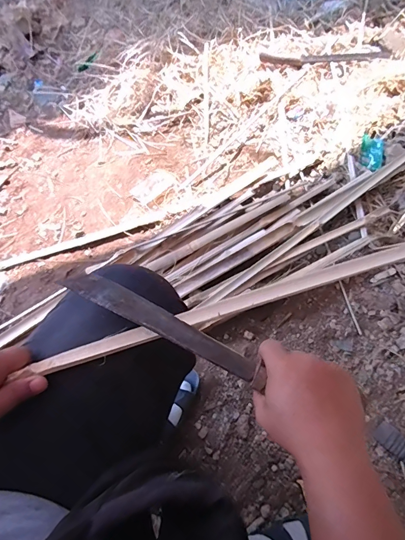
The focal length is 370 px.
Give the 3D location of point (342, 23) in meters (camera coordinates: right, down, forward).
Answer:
(0.461, -0.801, 1.239)

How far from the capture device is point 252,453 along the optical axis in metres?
0.707

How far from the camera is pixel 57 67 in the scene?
4.449 ft

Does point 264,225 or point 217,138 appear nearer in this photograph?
point 264,225

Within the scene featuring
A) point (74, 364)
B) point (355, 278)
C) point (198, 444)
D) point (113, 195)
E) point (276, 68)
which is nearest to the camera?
point (74, 364)

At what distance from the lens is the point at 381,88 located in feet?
3.513

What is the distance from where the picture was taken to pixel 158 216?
39.70 inches

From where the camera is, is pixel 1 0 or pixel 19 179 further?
pixel 1 0

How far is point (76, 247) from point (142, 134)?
417 mm

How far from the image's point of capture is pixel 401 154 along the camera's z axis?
0.955 metres

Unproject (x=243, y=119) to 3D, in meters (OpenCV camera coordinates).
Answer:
(0.127, -0.448, 1.139)

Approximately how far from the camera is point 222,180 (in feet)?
3.479

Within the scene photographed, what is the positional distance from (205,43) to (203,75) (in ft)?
0.375

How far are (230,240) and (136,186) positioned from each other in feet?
1.086

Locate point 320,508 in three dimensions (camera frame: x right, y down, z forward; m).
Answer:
(0.092, 0.187, 0.269)

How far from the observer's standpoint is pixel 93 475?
0.355 m

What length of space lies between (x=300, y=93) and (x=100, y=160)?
2.031ft

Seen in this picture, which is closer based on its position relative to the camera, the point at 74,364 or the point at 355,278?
the point at 74,364

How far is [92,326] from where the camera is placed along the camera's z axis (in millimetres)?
405

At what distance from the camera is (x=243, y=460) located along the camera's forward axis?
0.704 m

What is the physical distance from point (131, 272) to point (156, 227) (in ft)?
1.745

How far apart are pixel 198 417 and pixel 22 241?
0.639m

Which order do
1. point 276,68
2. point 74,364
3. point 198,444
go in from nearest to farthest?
1. point 74,364
2. point 198,444
3. point 276,68
